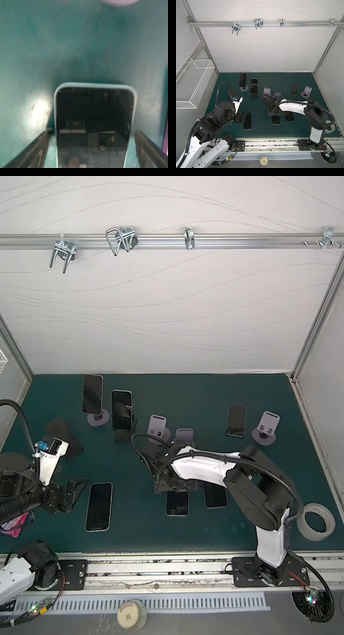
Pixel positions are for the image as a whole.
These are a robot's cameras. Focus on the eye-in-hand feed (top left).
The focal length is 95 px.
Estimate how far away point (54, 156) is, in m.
0.104
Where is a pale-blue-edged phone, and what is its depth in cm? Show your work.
Pixel: (94, 111)
Edges: (54, 125), (131, 125)
Apparent size = 131 − 54 = 77 px
Actual size ≈ 7.2 cm
Depth = focal length × actual size ÷ apparent size = 95 × 7.2 ÷ 77 = 8.9 cm
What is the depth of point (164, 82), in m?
0.096
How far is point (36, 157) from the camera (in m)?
0.077
